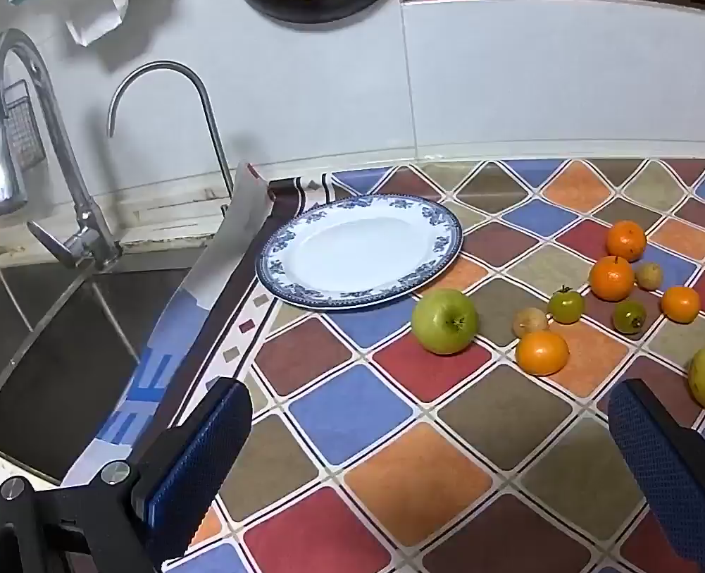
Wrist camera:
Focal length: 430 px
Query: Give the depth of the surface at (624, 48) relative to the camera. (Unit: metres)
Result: 0.394 m
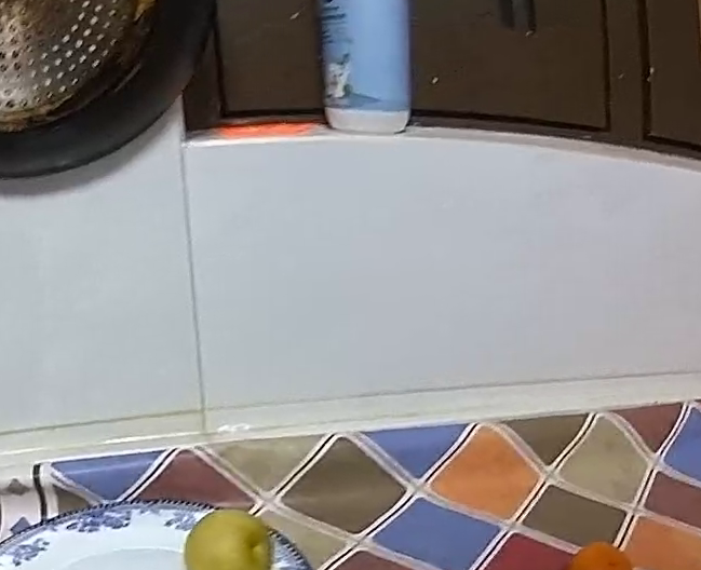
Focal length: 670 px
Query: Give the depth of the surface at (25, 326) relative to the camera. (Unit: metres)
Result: 0.405 m
